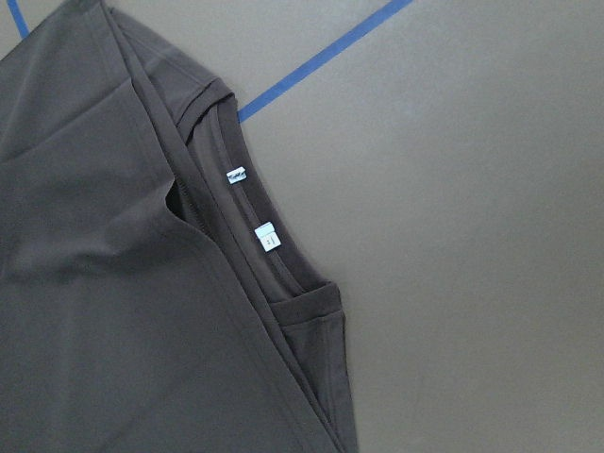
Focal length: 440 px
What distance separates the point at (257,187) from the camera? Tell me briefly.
It's roughly 12.5 in from the lens.
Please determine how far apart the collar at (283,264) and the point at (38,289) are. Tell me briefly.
It comes to 8.5 in.
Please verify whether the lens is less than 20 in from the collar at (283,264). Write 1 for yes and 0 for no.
1
